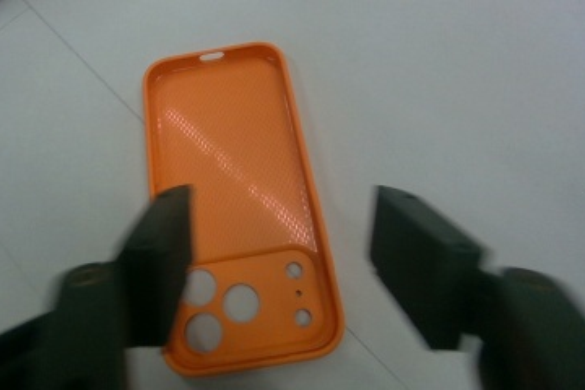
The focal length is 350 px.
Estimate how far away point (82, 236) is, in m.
0.170
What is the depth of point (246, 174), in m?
0.172
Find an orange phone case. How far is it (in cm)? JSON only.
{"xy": [223, 124], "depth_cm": 18.1}
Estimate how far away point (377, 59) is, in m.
0.187
